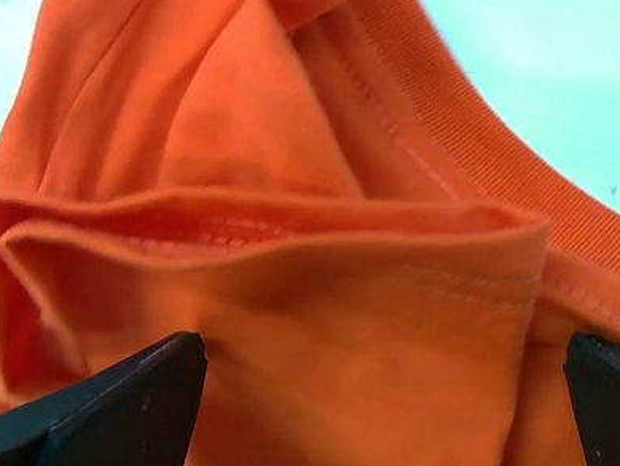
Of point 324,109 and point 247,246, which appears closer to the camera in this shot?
point 247,246

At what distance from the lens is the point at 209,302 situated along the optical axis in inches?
5.67

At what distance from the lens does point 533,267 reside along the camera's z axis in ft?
0.403

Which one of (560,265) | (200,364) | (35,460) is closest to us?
(35,460)

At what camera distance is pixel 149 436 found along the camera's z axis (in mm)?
119

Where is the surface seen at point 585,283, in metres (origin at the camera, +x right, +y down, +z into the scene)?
(0.058, 0.011, 0.127)

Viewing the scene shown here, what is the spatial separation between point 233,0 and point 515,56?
7.4cm

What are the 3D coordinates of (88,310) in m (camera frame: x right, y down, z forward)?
(-0.053, 0.019, 0.157)

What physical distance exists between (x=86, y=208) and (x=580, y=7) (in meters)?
0.133

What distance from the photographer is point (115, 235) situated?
15.3 cm

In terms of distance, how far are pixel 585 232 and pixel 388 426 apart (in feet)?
0.205

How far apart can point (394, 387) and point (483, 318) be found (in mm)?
25

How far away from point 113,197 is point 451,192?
0.085m

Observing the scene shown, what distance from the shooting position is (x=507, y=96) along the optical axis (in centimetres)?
16.0

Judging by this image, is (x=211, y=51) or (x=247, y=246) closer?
(x=247, y=246)

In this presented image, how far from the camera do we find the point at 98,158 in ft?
0.550

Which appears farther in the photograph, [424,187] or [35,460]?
[424,187]

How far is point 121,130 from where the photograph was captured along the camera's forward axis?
0.169 m

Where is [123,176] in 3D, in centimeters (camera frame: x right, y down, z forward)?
(-4.7, -1.4, 16.6)

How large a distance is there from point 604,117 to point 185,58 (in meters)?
0.108

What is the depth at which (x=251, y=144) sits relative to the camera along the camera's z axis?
0.491 ft

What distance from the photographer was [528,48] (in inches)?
6.27

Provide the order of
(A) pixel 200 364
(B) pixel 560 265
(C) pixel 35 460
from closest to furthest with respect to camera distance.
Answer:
(C) pixel 35 460 → (B) pixel 560 265 → (A) pixel 200 364
